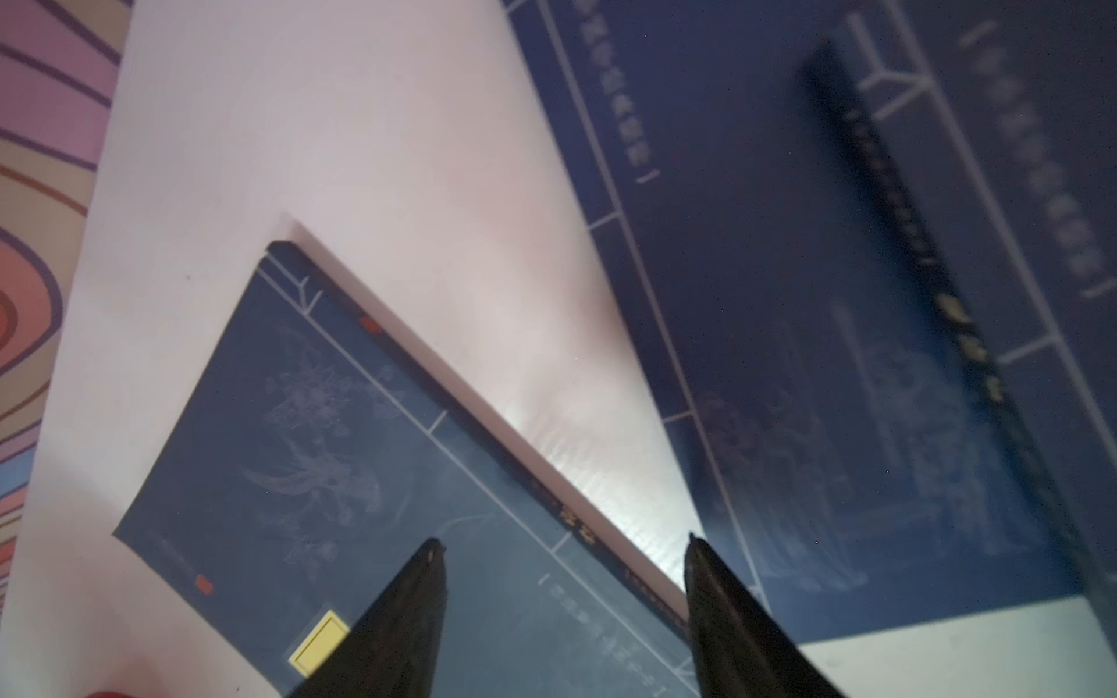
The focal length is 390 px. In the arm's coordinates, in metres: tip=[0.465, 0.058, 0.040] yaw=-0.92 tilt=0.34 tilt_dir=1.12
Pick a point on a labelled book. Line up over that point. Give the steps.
Labelled book: pixel (339, 453)
Spot straight below the gripper: (573, 502)
Gap right in the picture ≈ -0.078 m
Gap up in the picture ≈ 0.010 m
Picture right, in the arm's axes = (cos(yaw), sin(yaw)) = (cos(-0.92), sin(-0.92)) = (0.606, -0.796)
Picture up, in the arm's axes = (-sin(yaw), cos(yaw)) = (0.796, 0.606)
Move = gap right × picture right + gap up × picture up = -0.078 × (0.606, -0.796) + 0.010 × (0.796, 0.606) = (-0.039, 0.068) m
New position = tip + move = (0.465, 0.058) + (-0.039, 0.068) = (0.426, 0.126) m
Distance to move = √((-0.039)² + 0.068²) = 0.078 m
Lined up to begin with (within 0.02 m)? 0.078 ≥ 0.02, so no
